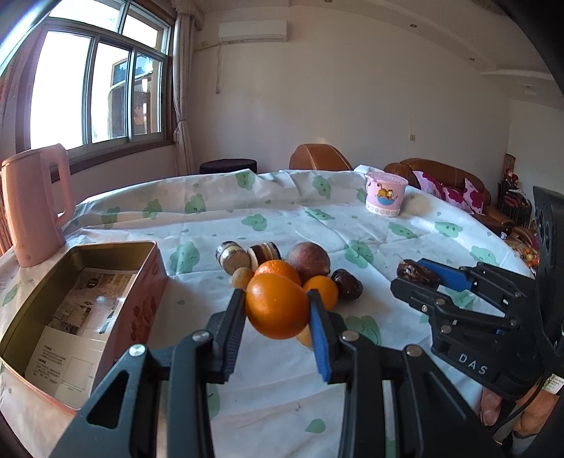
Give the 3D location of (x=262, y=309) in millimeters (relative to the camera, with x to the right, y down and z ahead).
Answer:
(-6, 33, 100)

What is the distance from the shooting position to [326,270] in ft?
0.69

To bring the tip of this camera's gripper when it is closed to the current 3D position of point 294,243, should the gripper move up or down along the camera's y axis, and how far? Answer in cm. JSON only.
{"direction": "up", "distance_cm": 3.1}

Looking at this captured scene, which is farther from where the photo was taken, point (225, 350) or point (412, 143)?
point (412, 143)

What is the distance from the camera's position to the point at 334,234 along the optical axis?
1.100 feet

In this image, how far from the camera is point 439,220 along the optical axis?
0.37 meters

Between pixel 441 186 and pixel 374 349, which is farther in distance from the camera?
pixel 441 186

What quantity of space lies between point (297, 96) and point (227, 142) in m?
0.99

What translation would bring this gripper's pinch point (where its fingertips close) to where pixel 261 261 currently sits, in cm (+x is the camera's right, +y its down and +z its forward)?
(-1.6, -1.3, 10.4)

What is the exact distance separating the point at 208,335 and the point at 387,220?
43.7 cm

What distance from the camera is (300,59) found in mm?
1825

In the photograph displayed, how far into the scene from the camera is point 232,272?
0.24 m

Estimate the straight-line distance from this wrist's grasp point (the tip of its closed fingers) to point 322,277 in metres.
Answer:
0.08

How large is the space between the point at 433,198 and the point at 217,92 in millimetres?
2530

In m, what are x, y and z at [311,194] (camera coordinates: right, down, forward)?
(0.080, -0.104, 0.467)

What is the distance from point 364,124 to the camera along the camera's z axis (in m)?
2.18

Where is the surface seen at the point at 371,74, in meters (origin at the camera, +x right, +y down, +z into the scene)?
(1.171, -2.041, 1.856)

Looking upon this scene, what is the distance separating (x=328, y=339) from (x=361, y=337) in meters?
0.01

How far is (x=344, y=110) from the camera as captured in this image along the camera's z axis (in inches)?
83.29

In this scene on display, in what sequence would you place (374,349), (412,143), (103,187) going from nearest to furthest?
(374,349), (103,187), (412,143)

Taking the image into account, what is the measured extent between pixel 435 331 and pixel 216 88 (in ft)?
9.06

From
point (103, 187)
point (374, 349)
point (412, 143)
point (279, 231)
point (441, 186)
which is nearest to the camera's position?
point (374, 349)

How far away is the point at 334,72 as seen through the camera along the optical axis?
1.89 m

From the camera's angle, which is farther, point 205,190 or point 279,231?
point 205,190

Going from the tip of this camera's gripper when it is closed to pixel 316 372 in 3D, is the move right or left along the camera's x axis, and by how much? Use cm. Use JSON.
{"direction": "right", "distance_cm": 3.1}

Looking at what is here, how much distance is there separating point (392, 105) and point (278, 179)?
8.720 feet

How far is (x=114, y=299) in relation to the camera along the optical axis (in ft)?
0.61
